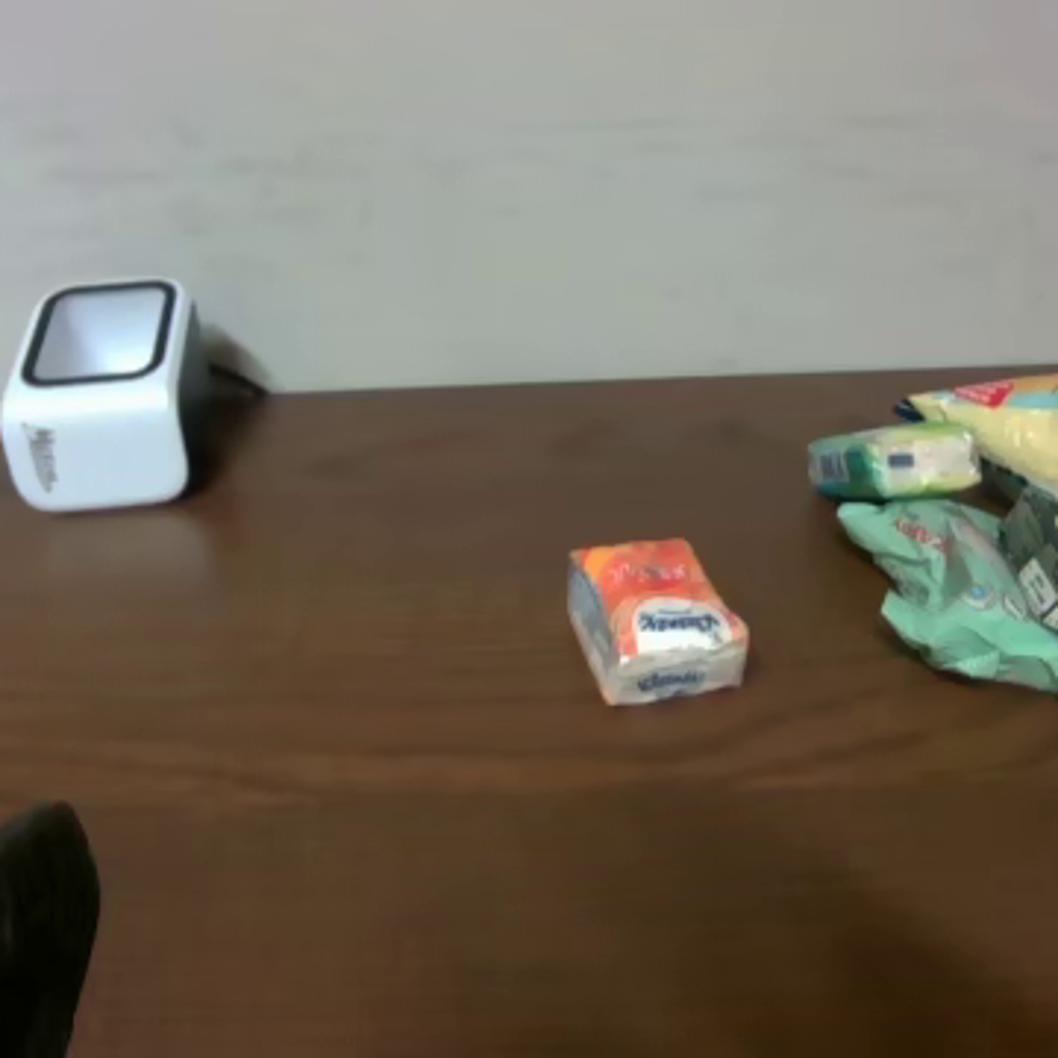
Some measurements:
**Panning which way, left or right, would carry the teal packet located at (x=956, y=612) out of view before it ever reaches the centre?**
Left

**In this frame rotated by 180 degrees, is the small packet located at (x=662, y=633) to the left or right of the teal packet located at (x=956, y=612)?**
Right

